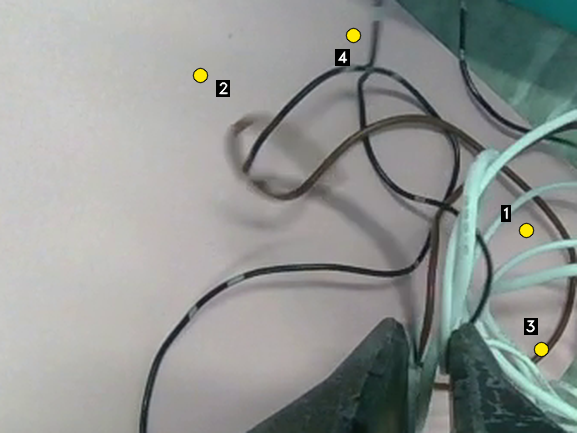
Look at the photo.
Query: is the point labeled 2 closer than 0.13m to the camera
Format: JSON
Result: {"answer": false}
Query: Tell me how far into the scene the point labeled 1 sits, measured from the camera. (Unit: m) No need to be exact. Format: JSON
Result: {"answer_m": 0.19}
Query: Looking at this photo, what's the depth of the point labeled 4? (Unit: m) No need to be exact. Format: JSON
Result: {"answer_m": 0.18}
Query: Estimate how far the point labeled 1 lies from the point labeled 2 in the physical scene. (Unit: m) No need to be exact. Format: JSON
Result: {"answer_m": 0.09}
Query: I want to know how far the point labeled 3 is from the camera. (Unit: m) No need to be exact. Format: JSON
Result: {"answer_m": 0.20}
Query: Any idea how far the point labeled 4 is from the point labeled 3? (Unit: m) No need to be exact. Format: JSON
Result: {"answer_m": 0.10}
